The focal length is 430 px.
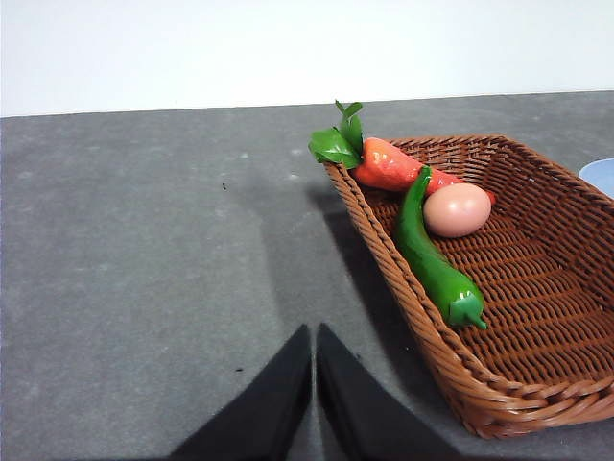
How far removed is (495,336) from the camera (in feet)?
0.904

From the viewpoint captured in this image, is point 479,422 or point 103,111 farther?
point 103,111

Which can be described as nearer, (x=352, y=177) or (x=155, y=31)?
(x=352, y=177)

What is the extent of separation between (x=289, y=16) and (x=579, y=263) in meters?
0.534

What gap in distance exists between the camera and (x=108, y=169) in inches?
19.68

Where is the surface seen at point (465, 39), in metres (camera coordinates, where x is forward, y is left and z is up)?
(0.738, -0.255, 0.322)

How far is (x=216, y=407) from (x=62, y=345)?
114mm

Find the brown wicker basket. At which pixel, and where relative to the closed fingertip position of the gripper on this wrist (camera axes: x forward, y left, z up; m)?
(537, 288), offset (0.193, -0.160, -0.012)

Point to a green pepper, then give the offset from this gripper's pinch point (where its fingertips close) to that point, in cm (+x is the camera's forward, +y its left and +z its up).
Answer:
(434, 265), offset (16.1, -7.7, 0.7)

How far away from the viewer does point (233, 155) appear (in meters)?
0.547

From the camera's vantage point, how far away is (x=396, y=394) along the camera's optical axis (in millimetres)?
252

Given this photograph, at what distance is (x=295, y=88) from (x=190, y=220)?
391 millimetres

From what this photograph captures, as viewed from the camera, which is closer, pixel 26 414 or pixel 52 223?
pixel 26 414

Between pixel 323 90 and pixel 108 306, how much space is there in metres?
0.537

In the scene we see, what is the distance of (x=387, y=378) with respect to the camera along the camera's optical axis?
10.29 inches

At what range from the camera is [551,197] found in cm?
36.6

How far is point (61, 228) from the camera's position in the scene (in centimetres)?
39.4

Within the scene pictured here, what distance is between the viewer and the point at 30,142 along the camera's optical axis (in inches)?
22.19

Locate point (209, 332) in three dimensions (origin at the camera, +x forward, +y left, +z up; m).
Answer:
(0.291, 0.070, -0.068)
